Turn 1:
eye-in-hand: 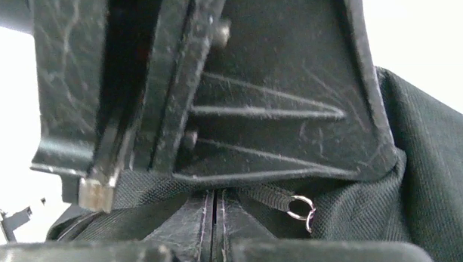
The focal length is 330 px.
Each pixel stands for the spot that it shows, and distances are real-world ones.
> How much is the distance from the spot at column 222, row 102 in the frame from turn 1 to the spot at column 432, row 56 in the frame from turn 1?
24.7 inches.
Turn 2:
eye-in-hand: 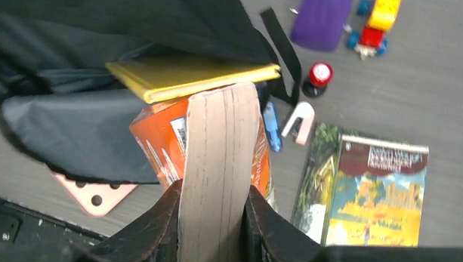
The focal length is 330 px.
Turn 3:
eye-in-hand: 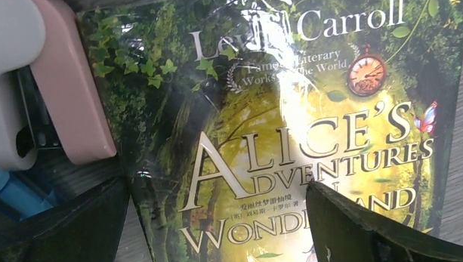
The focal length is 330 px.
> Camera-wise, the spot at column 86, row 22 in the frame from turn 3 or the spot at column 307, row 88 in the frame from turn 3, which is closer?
The spot at column 86, row 22 in the frame from turn 3.
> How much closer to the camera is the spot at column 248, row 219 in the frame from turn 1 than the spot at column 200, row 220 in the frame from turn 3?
2.0 inches.
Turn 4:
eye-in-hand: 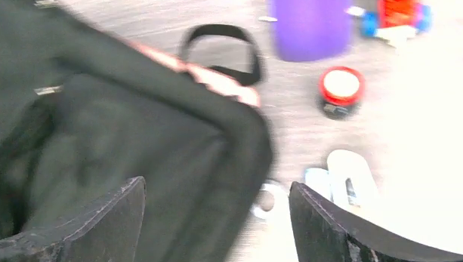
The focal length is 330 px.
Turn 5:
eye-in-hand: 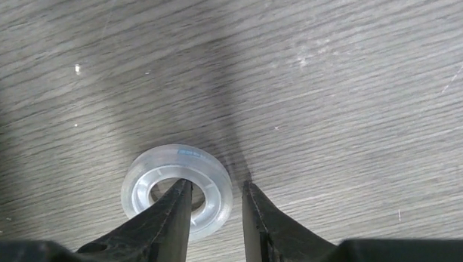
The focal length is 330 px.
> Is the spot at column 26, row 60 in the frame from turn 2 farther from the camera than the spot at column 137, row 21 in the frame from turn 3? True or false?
True.
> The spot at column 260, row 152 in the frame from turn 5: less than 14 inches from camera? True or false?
True.
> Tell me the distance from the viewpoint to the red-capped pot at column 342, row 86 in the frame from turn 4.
12.2 inches.
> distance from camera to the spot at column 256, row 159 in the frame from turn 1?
3.7 inches.
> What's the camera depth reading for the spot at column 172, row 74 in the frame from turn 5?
5.0 inches.
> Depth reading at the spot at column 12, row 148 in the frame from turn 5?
5.4 inches.
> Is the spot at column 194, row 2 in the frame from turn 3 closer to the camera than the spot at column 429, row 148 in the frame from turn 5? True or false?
True.
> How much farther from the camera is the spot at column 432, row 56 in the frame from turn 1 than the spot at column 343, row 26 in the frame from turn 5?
18.2 inches.
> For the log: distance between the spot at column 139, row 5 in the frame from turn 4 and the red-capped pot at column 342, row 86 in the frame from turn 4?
12.7 inches.
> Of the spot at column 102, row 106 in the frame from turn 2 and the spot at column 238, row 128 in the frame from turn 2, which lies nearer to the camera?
The spot at column 238, row 128 in the frame from turn 2.
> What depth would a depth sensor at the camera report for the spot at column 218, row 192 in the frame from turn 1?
4.9 inches.
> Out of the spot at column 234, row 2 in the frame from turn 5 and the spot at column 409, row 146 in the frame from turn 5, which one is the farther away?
The spot at column 409, row 146 in the frame from turn 5.
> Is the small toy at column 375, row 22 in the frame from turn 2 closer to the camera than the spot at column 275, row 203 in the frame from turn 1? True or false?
False.
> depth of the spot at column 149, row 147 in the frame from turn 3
5.2 inches.
